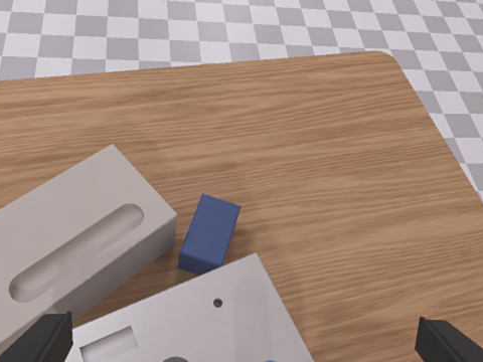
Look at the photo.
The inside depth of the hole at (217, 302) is 0.6 centimeters.
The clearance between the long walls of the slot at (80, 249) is 1.6 centimeters.
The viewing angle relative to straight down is 33 deg.
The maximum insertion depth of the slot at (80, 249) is 0.6 centimeters.
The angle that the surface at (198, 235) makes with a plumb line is 90 deg.
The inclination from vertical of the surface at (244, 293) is 90 deg.
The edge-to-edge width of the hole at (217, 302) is 0.4 centimeters.
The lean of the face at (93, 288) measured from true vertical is 0 deg.
